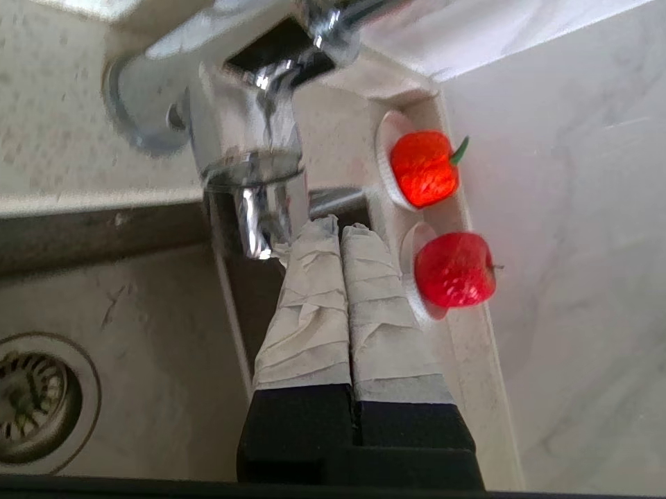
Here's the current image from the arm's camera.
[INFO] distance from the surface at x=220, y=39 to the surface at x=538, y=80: 39.1 cm
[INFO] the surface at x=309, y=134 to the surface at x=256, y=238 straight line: 17.7 cm
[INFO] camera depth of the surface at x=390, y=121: 47.4 cm
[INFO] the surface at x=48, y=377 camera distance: 34.0 cm
